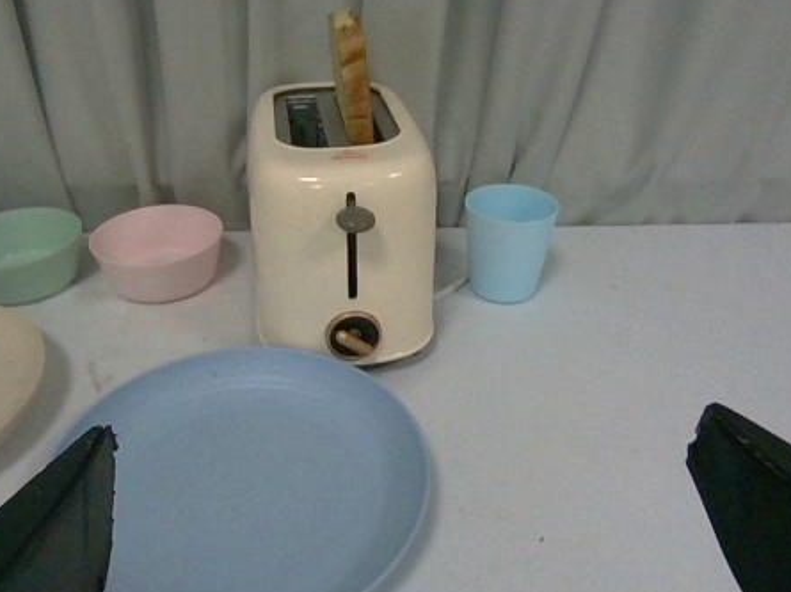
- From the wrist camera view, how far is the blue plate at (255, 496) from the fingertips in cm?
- 34.2 cm
